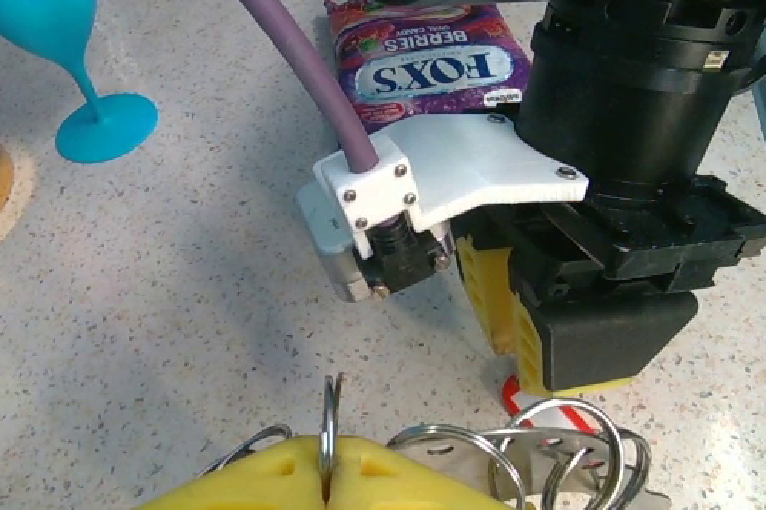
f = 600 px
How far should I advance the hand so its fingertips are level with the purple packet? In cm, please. 32.9 cm
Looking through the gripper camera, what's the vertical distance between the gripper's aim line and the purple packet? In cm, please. 0.9 cm up
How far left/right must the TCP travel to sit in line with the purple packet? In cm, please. 5.0 cm to the right
